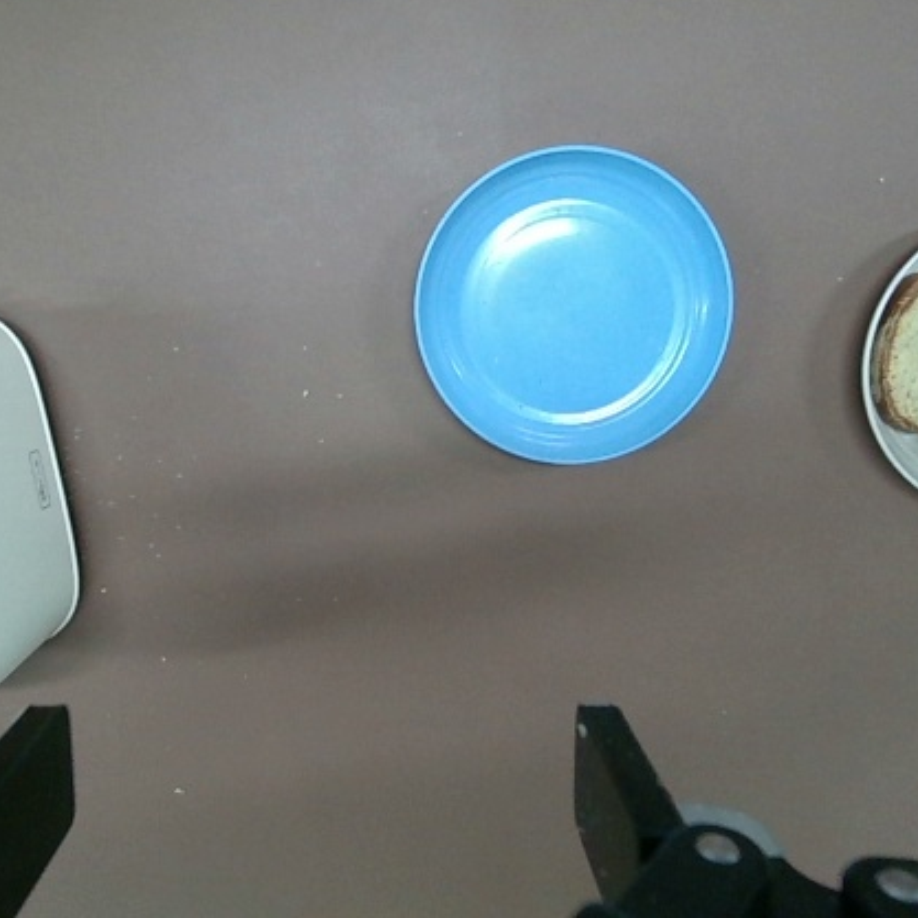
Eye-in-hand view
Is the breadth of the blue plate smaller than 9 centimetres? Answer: No
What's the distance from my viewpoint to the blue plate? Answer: 54.7 centimetres
